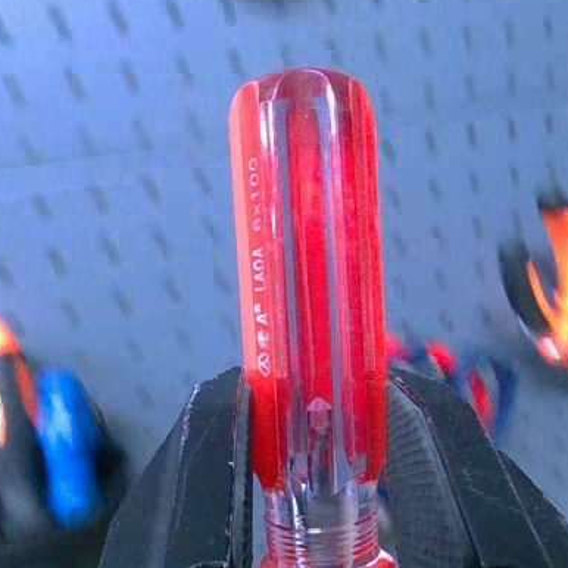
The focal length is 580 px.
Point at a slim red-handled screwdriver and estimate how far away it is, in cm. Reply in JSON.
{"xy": [305, 159], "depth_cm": 8.7}
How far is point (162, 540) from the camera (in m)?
0.064
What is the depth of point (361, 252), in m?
0.089
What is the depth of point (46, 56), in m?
0.263
